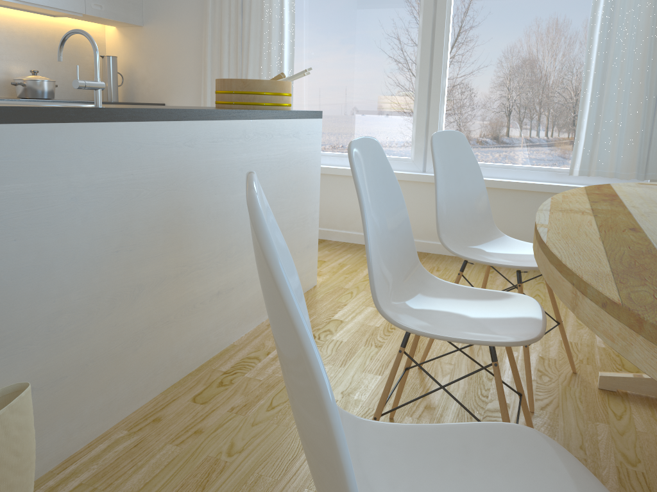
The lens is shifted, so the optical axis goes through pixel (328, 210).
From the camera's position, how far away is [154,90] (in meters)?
4.59

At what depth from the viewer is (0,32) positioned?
3.82 meters

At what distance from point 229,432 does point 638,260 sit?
1.24 meters

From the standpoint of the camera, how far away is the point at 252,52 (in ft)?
13.4

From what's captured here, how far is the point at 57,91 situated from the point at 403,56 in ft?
8.55

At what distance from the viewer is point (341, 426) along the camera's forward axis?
1.58 ft

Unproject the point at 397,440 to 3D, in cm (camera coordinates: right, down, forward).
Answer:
(11, 36, 88)

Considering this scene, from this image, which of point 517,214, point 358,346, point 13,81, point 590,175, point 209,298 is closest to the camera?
point 209,298

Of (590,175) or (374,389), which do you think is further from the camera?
(590,175)

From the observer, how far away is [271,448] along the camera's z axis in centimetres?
163

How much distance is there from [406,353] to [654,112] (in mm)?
2628

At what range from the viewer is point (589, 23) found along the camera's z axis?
11.3ft

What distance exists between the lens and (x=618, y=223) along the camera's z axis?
4.39 feet

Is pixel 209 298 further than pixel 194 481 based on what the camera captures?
Yes

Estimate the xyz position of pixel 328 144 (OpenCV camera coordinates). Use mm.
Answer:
(2, -487, 4195)

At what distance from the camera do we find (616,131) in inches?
129

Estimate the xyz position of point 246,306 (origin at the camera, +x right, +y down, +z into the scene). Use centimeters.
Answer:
(-35, 41, 242)

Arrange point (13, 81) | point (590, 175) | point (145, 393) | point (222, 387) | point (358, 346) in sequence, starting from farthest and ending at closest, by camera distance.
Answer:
point (13, 81) > point (590, 175) > point (358, 346) > point (222, 387) > point (145, 393)

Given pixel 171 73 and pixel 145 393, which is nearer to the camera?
pixel 145 393

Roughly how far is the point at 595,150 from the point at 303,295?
307cm

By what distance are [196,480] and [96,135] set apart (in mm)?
955

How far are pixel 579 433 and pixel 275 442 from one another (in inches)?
37.0

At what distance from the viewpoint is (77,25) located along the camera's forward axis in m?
4.41
